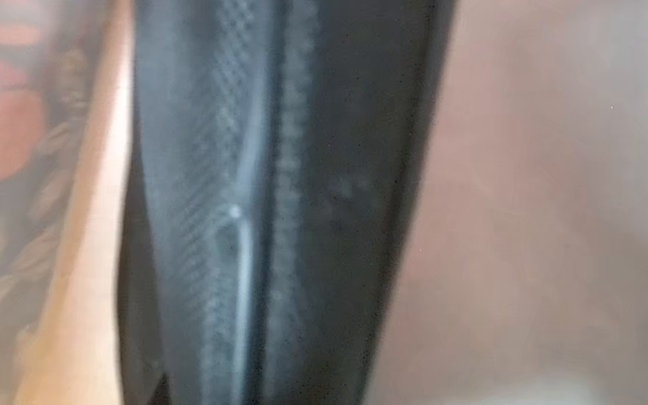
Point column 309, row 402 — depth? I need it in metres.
~0.069 m.
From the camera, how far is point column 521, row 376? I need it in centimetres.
~14.9 cm.
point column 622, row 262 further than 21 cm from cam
No.
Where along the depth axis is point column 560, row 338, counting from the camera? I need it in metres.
~0.143 m.
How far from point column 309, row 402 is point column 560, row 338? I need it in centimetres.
~9.5 cm.
